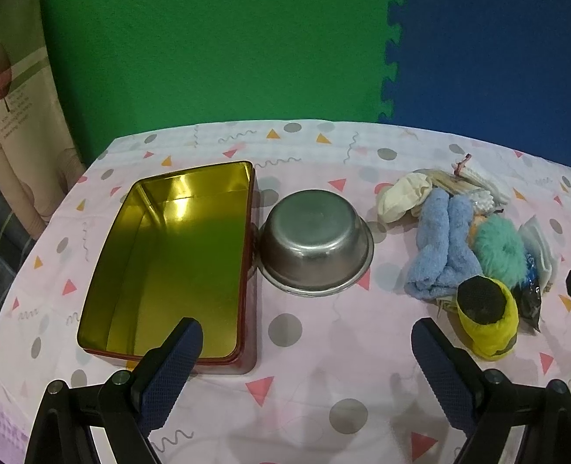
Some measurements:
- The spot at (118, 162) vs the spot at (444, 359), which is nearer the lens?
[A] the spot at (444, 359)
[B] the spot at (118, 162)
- A
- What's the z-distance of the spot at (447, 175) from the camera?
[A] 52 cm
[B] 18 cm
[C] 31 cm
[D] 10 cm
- C
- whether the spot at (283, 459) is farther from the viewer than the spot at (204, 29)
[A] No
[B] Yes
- A
